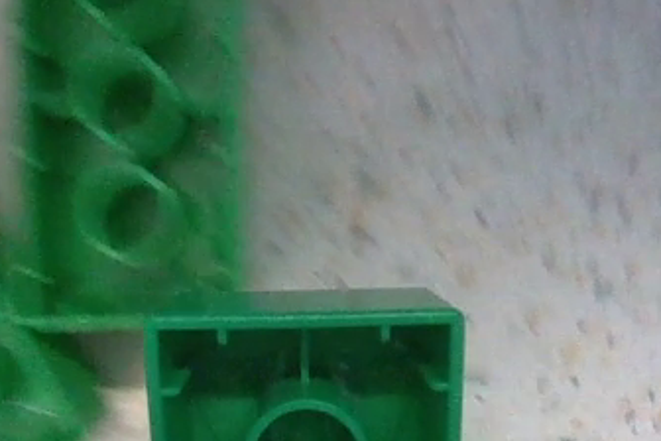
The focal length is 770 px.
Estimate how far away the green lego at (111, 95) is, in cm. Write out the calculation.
Actual size: about 3.0 cm
Edge pixels: (21, 96), (238, 95)
Size in the image = sqrt((238 - 21)^2 + (96 - 95)^2) = 217 px
Depth = focal length * actual size / size in the image = 770 * 3.0 / 217 = 10.6 cm
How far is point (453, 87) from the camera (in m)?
0.128
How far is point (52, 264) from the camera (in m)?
0.111
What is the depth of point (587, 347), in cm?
13.4
